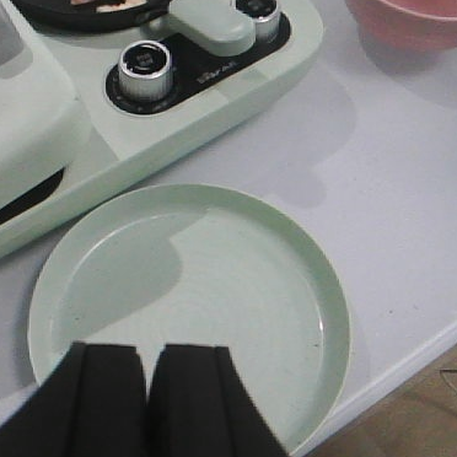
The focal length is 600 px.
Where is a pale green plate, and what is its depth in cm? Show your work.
Location: (178, 263)
Edge pixels: (48, 260), (349, 346)
Apparent span = √((349 - 48)² + (346 - 260)²) = 313 px
Physical span ≈ 18.2 cm
Distance from the camera = focal length × physical span / apparent span = 600 × 18.2 / 313 = 34.9 cm
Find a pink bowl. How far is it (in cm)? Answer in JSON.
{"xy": [410, 15], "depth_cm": 40.7}
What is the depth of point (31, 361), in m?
0.329
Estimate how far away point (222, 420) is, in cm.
9.0
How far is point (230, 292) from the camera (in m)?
0.368
